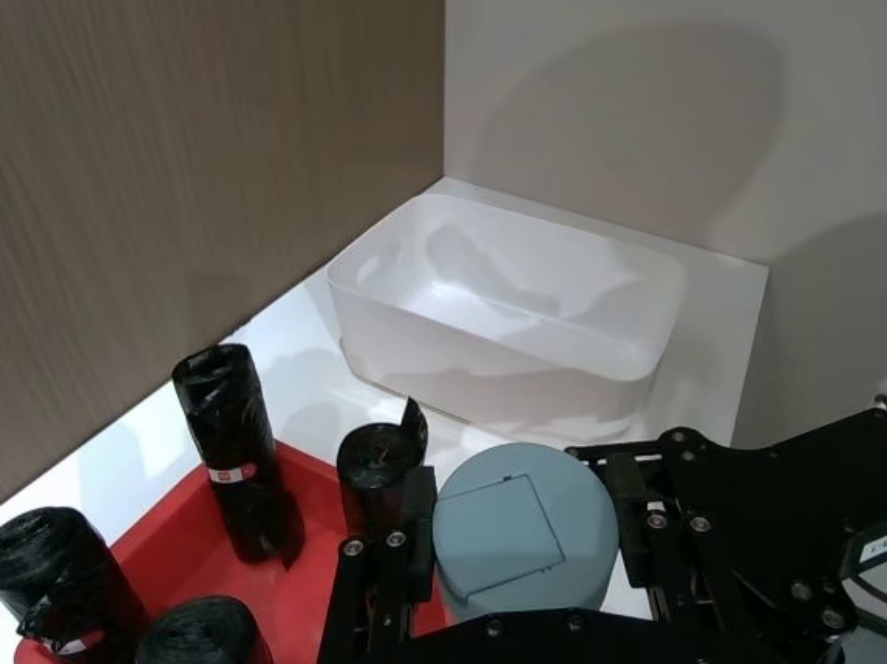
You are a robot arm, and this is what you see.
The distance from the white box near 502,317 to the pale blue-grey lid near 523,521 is 515 millimeters.
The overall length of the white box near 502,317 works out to 327 millimeters.
